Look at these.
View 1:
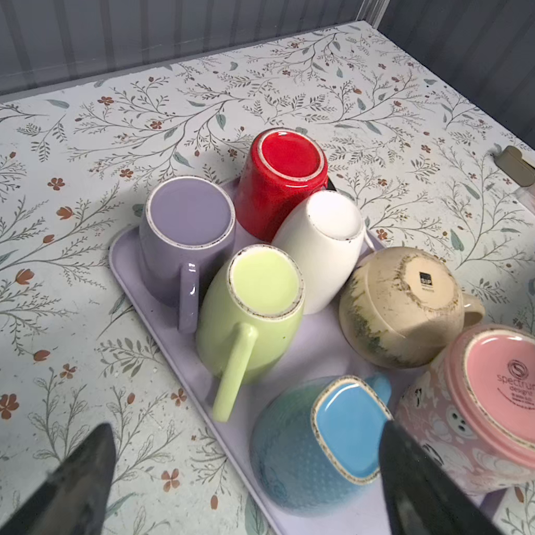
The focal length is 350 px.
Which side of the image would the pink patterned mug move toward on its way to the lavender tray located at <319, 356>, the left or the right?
left

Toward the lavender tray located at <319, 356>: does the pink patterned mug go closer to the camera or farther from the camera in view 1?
farther

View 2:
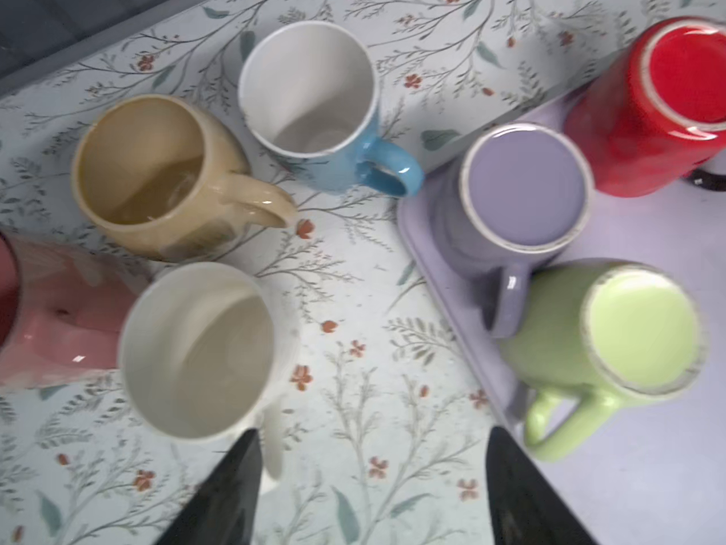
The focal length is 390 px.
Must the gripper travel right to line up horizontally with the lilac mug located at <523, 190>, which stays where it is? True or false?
True.

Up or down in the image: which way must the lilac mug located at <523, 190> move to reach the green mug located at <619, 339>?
down

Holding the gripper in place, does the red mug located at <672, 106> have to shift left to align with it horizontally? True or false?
True.

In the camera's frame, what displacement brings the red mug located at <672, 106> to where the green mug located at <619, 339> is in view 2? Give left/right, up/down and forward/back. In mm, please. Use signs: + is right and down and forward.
(-58, +116, -42)

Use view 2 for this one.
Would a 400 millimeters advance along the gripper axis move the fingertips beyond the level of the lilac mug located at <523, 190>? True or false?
True.

